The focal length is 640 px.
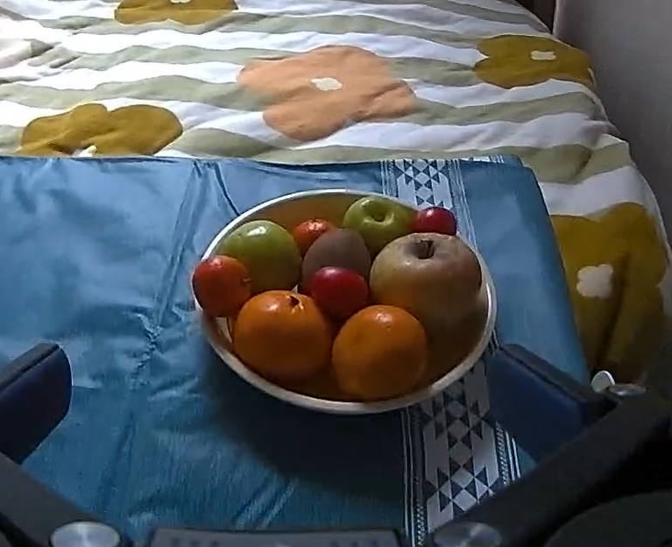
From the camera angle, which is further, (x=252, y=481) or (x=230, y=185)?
(x=230, y=185)

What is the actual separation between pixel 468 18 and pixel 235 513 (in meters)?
1.168

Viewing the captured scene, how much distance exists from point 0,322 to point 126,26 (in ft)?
3.064

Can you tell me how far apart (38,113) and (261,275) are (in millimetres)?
733

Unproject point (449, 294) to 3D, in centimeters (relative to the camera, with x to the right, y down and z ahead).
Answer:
(6.9, 1.4, 39.9)

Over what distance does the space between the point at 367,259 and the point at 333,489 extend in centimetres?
15.4

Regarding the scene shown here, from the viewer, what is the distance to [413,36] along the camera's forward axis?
46.17 inches

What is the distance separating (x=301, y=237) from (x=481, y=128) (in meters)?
0.592

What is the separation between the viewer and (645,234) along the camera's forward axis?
781 millimetres

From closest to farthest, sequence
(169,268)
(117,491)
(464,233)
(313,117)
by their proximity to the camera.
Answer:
1. (117,491)
2. (169,268)
3. (464,233)
4. (313,117)

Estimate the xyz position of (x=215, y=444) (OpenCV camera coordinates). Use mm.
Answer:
(-69, 102, 373)

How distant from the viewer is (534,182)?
56.7 centimetres

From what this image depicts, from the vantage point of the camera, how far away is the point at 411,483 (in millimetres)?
368

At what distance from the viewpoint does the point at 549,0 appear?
4.896 ft

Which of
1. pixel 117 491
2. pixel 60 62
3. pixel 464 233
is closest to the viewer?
pixel 117 491

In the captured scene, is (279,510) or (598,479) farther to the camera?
(279,510)

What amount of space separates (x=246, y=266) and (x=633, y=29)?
1.096 meters

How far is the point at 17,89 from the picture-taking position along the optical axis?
3.329 ft

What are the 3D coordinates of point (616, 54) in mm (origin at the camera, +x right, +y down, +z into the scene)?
(605, -443, 1242)

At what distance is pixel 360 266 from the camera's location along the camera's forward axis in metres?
0.431

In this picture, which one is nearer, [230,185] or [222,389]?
[222,389]

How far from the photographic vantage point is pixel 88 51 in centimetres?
110.9

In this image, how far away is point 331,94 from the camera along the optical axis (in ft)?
3.337
